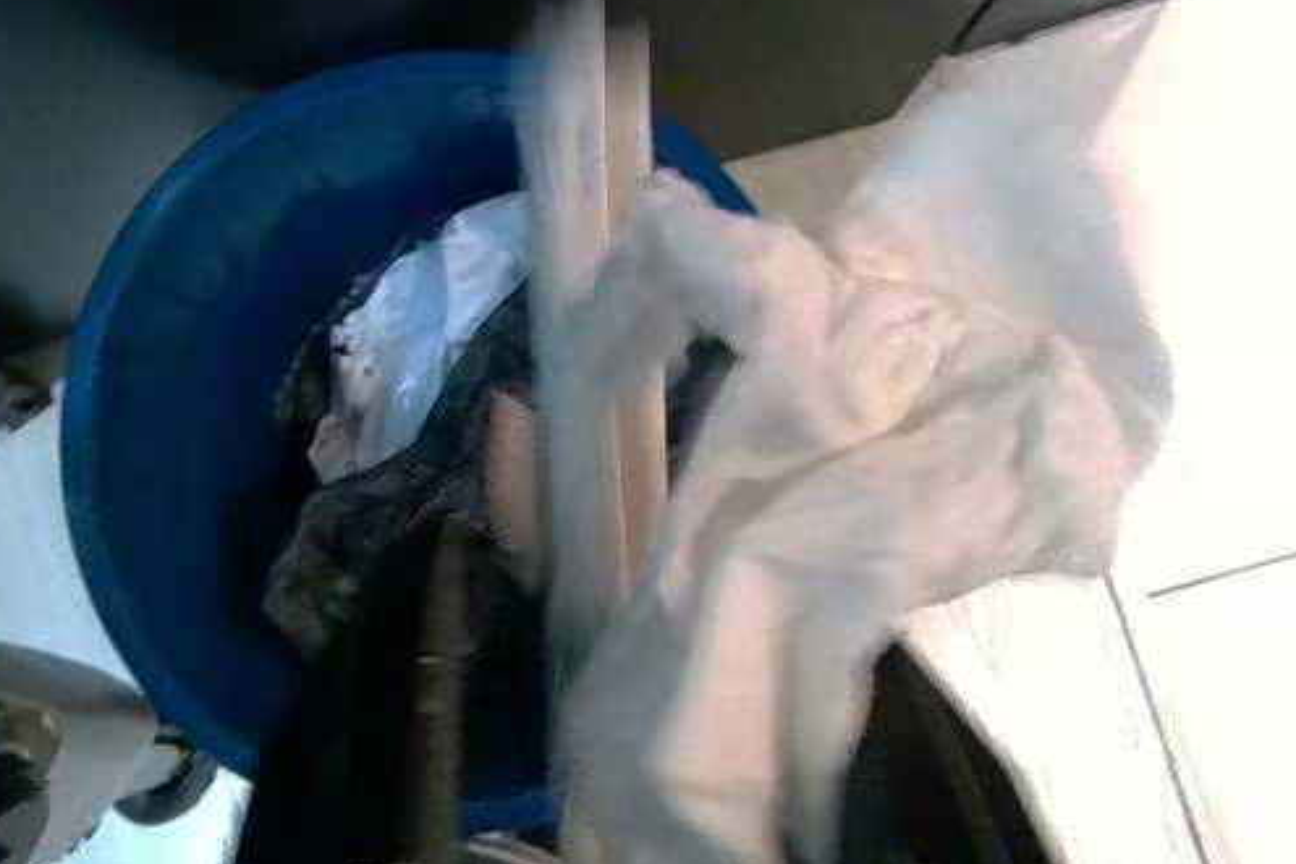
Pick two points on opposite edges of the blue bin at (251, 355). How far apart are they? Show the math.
True size: about 25.5 cm
Opposite edges: (120, 650), (382, 62)
Apparent size = sqrt((382 - 120)^2 + (650 - 62)^2) = 644 px
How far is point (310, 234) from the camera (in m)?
0.513
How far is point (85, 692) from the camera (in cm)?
43.2
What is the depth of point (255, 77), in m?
0.424
